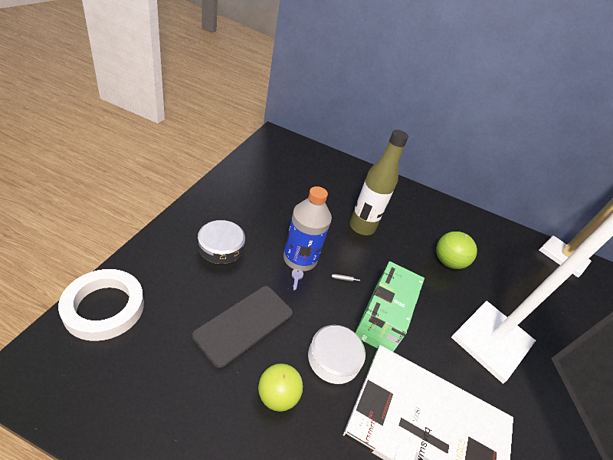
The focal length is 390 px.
Distance of the can seen at [336, 354] from the lens? 58.5 cm
Need depth of the spot at pixel [350, 428] from the camera. 53.3 cm
Is distance camera to the spot at pixel [16, 86] smaller than 140 cm? no
Does the phone seen at [241, 326] appear deeper in the image than the spot at pixel [154, 28]? no
Say whether the bottle seen at [307, 231] is located less than 200 cm from the camera that shot this. yes
How far does the camera sit from the spot at pixel [372, 401]? 56.6 cm
